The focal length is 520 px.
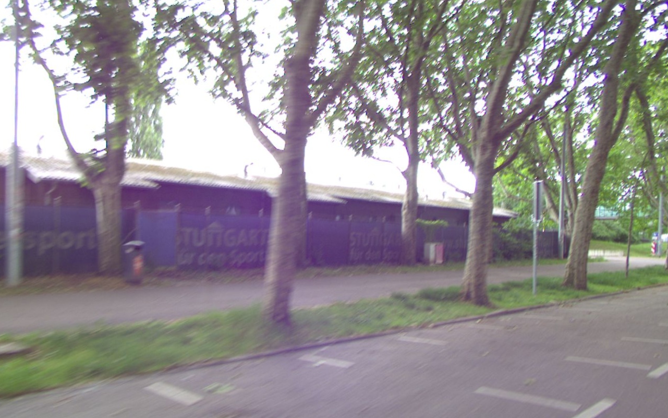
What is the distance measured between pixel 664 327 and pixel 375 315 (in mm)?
5195

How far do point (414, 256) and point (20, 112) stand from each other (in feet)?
56.5

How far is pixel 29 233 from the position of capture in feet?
42.8

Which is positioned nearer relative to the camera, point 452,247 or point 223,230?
point 223,230

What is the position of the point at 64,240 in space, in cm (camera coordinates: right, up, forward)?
(-761, -84, 1380)

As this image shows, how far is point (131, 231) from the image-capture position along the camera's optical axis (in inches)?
604

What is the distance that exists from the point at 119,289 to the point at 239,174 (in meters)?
16.3

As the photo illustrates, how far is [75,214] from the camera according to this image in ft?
45.9

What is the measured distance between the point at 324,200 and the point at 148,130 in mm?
47602

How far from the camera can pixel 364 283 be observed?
53.7ft

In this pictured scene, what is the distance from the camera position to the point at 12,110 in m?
11.7

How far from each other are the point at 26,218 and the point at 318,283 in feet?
27.8

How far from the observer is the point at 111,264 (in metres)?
13.5

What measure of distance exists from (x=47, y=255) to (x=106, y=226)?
6.25ft

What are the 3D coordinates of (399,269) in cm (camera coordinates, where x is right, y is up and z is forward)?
(265, -239, 2185)

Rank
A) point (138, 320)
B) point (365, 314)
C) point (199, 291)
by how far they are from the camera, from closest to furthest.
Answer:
point (138, 320), point (365, 314), point (199, 291)

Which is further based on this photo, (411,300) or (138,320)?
(411,300)

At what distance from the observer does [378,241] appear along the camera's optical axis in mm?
24676

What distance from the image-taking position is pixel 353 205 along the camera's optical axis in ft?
102

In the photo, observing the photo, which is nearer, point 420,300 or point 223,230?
point 420,300

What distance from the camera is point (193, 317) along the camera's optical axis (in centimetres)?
922

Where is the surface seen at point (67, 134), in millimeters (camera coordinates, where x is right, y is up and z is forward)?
(-7419, 2018, 13685)

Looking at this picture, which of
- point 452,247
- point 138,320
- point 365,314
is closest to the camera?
point 138,320
